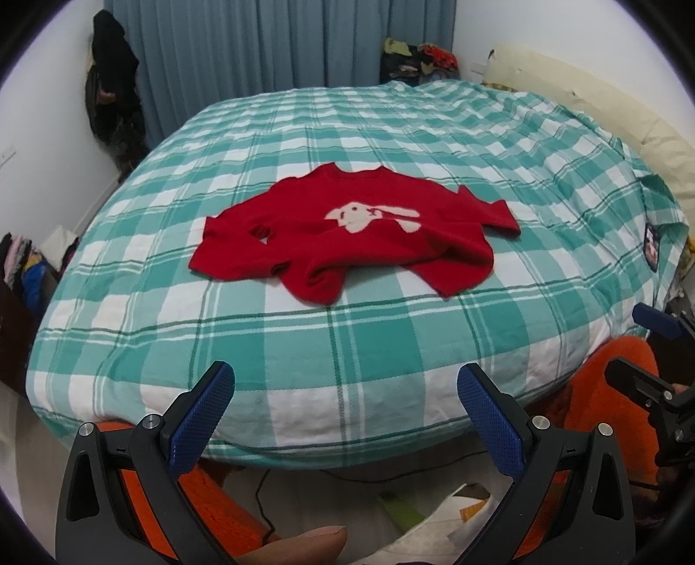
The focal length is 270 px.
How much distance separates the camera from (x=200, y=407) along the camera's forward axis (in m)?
0.083

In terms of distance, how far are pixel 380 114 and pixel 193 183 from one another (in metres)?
0.794

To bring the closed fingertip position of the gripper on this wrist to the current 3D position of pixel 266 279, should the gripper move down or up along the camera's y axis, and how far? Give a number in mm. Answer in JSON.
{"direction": "up", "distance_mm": 46}

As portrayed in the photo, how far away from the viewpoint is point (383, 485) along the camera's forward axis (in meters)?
0.565

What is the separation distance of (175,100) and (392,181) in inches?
98.50

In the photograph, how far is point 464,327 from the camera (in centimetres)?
31.6

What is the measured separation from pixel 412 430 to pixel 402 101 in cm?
140.3

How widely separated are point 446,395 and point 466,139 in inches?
34.61

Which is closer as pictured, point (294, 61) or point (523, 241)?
point (523, 241)

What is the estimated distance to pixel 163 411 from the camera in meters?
0.240

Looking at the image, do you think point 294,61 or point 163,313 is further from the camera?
point 294,61

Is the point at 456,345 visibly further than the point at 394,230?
No

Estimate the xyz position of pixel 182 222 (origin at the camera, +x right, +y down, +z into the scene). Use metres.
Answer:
(-0.333, -0.133, 0.467)

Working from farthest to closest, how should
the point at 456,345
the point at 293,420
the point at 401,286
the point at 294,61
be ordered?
1. the point at 294,61
2. the point at 401,286
3. the point at 456,345
4. the point at 293,420

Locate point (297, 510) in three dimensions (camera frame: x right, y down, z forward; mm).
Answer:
(-124, 588, 517)

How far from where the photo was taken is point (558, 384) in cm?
32.6

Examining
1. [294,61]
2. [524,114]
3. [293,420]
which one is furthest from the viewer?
[294,61]

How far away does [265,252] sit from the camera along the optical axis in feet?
1.246

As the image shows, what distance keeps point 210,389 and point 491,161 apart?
87.5cm

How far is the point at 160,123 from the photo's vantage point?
1.760 meters

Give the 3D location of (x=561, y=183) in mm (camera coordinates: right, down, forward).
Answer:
(658, -316, 569)

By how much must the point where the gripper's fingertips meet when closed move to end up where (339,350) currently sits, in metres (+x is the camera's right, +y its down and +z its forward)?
(-0.006, 0.036, 0.166)

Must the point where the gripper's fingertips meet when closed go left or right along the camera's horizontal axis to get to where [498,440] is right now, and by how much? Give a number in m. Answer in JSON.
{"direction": "right", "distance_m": 0.054}

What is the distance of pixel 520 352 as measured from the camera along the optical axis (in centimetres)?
30.4

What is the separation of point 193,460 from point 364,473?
683 mm

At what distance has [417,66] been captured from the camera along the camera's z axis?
5.605 ft

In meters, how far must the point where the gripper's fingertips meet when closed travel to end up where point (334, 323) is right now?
0.187
